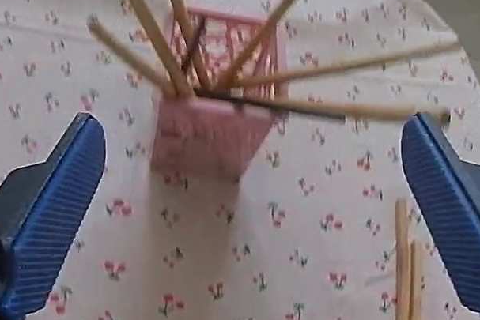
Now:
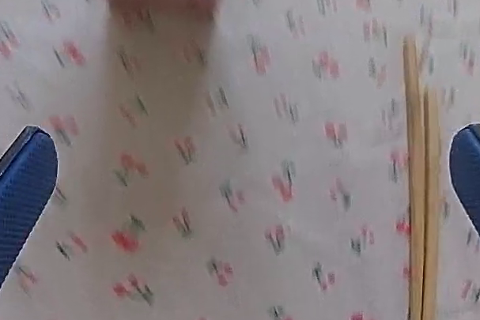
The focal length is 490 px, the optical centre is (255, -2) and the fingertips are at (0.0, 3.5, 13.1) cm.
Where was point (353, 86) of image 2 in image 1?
[353, 239]
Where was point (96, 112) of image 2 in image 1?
[141, 257]
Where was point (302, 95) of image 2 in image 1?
[311, 246]
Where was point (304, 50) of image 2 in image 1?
[313, 209]
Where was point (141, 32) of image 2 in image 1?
[178, 192]
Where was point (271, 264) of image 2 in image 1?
out of view
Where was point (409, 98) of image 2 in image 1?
[398, 249]
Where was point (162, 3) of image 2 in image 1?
[198, 170]
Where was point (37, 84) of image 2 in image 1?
[90, 231]
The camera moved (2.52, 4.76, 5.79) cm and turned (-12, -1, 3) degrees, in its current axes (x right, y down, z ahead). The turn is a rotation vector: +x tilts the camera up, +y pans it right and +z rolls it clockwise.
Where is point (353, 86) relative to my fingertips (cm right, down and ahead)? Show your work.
Match in image 1: (353, 239)
Lens distortion: too large to triangulate
Depth: about 29.1 cm
Right of the camera: about 6.0 cm
Down from the camera: about 5.4 cm
From the fingertips = (right, down, depth) - fingertips = (6.0, 5.4, 29.1) - (0.0, 3.5, 13.1) = (6.0, 1.9, 16.0) cm
Between the fingers? no
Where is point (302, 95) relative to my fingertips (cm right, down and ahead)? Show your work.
Match in image 1: (311, 246)
Lens distortion: too large to triangulate
Depth: about 28.1 cm
Right of the camera = (x - centre x) * depth / focal length = (302 - 255) * 28.1 / 490 = 2.7 cm
Down from the camera = (y - centre y) * depth / focal length = (95 - (-2)) * 28.1 / 490 = 5.6 cm
From the fingertips = (right, down, depth) - fingertips = (2.7, 5.6, 28.1) - (0.0, 3.5, 13.1) = (2.7, 2.1, 15.0) cm
Between the fingers? no
